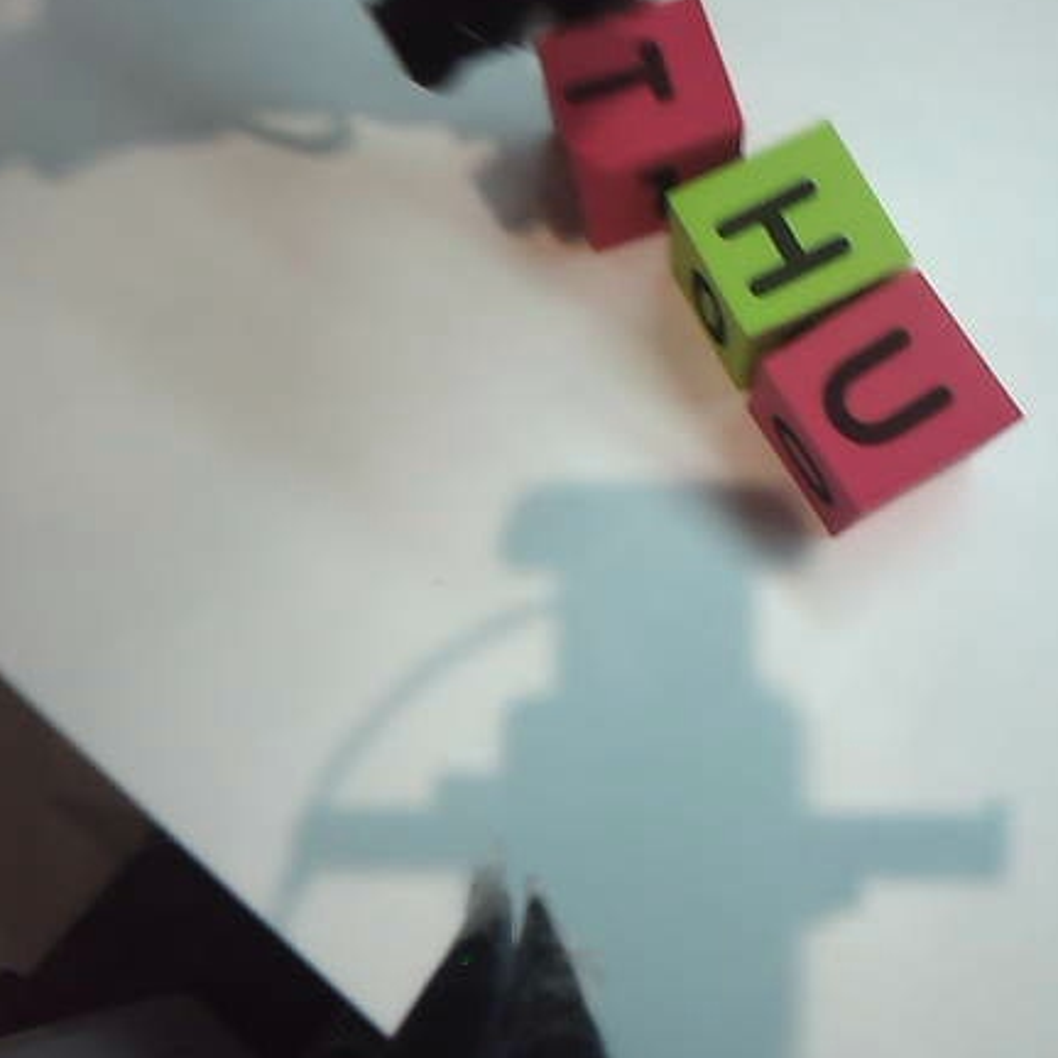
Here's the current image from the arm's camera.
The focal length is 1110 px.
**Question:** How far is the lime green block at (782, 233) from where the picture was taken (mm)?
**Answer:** 316 mm

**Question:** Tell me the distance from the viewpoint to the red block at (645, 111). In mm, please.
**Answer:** 328 mm

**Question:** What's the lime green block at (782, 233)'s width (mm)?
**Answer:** 64 mm

